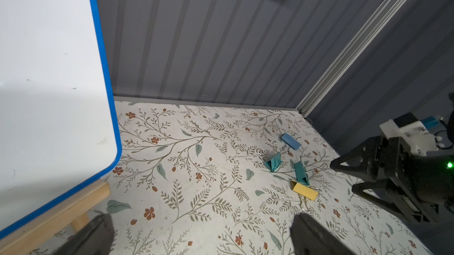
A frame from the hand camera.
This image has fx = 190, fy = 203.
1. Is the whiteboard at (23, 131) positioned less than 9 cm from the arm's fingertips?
no
